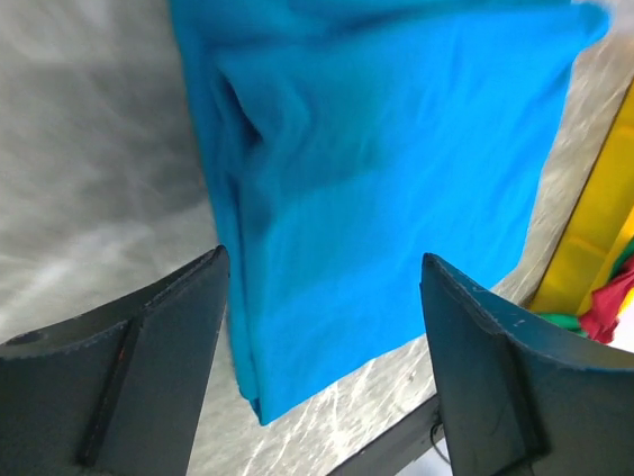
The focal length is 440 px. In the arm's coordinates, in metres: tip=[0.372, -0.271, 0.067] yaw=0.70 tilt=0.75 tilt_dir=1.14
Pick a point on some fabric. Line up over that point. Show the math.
Fabric: pixel (377, 126)
Going straight down, the gripper lands at: (280, 225)
Gap right in the picture ≈ 0.043 m
Gap up in the picture ≈ 0.031 m
Picture right, in the arm's axes = (cos(yaw), sin(yaw)) = (cos(0.70), sin(0.70)) = (0.765, 0.644)
Picture up, in the arm's axes = (-sin(yaw), cos(yaw)) = (-0.644, 0.765)
Move = gap right × picture right + gap up × picture up = 0.043 × (0.765, 0.644) + 0.031 × (-0.644, 0.765) = (0.013, 0.051) m
Goal = tip + move = (0.372, -0.271) + (0.013, 0.051) = (0.385, -0.220) m
Distance to move = √(0.013² + 0.051²) = 0.053 m
Lined up before the move (within 0.02 m)? 0.053 ≥ 0.02, so no
